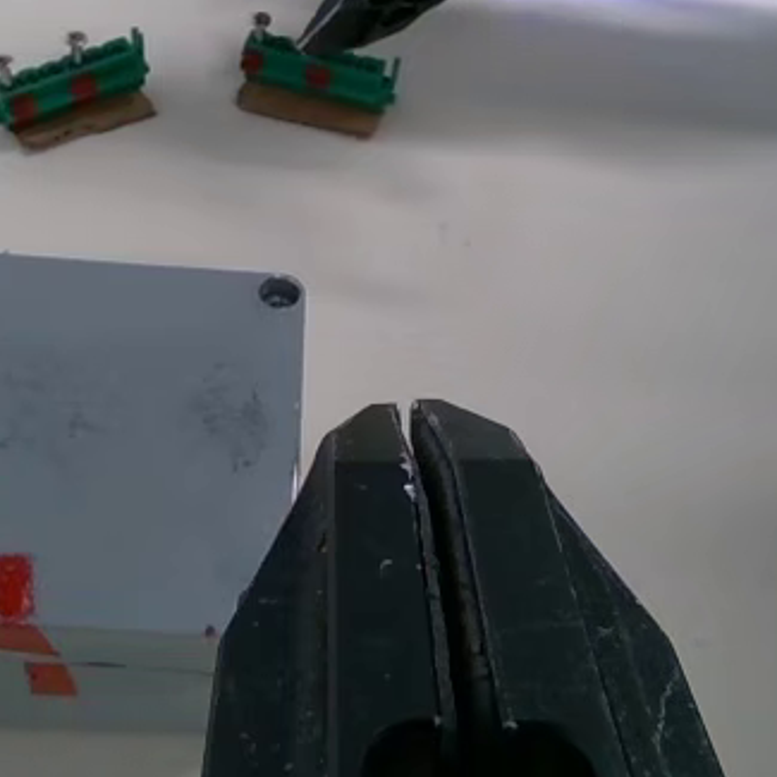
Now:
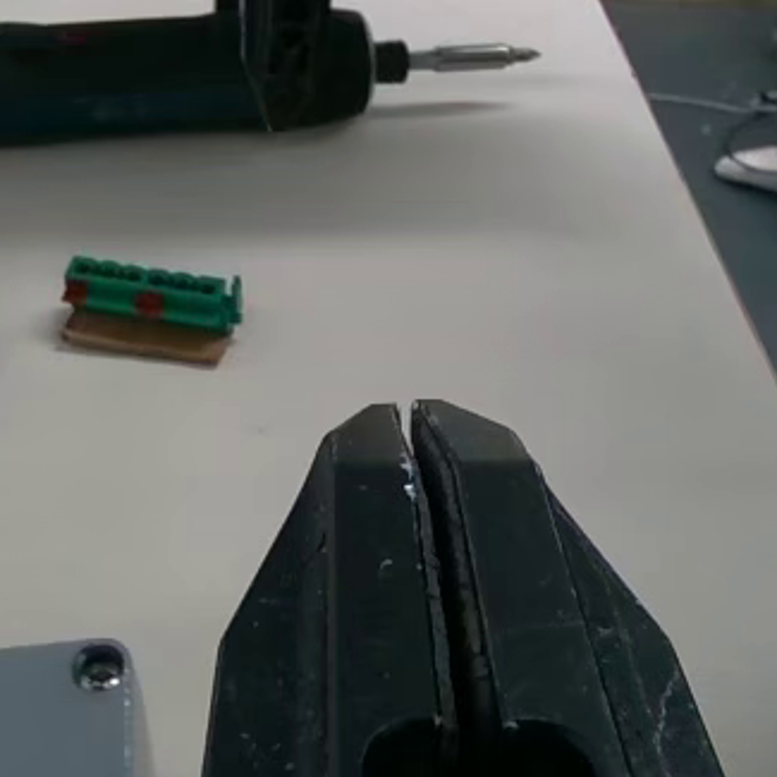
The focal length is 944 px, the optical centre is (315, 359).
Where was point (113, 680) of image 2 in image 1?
[288, 307]
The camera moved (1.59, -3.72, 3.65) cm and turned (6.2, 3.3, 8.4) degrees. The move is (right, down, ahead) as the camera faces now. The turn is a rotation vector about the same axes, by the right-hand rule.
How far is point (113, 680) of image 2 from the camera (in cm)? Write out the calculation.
Match in image 1: (288, 307)
Lens distortion: small
Without the rotation = (288, 307) rotated by (-6.2, -3.3, -8.4) degrees = (234, 417)
Disparity in y = 417 - 680 = -263 px
Pixels from centre = 417 - 359 = 58 px
Depth = (focal length * move down - pixels from centre * move ahead) / disparity = (944 * (-3.72) - 58 * 3.65) / (-263) = (-3511.68 - 211.7) / (-263) = -3723.38 / (-263) = 14.2 cm
